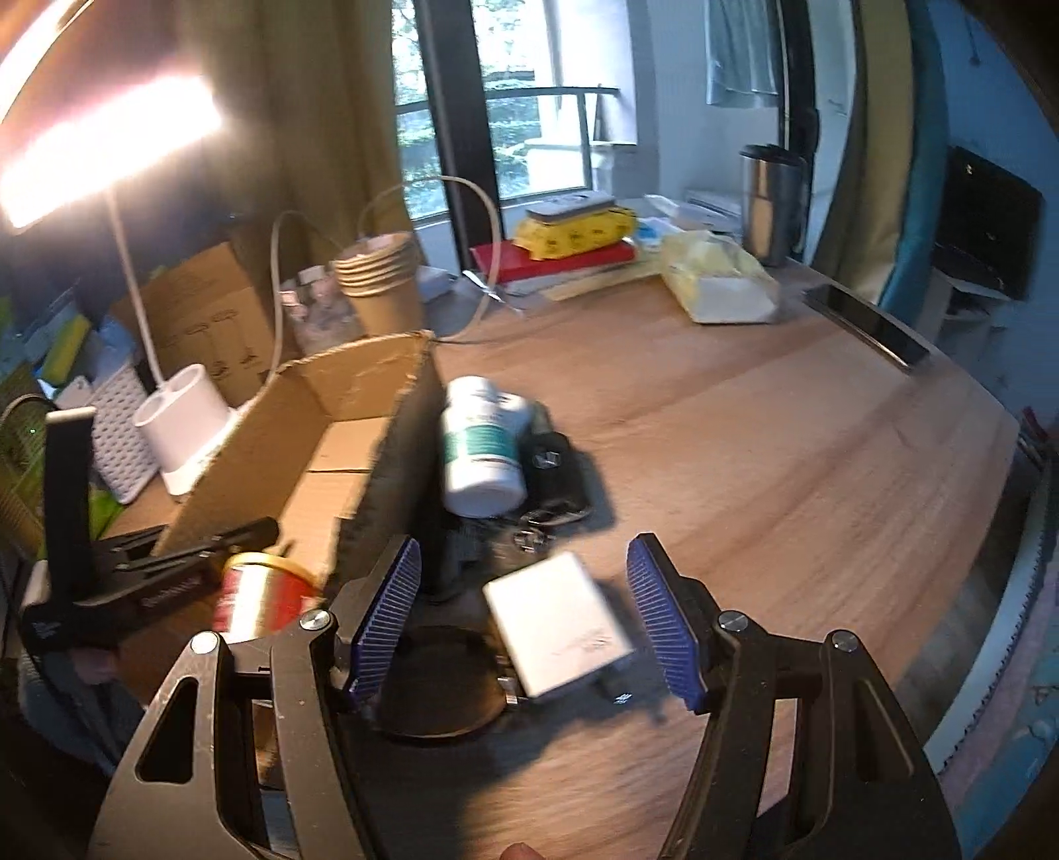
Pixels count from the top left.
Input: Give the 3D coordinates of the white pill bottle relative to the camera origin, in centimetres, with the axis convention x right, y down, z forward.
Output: (-1.9, 2.0, 20.1)
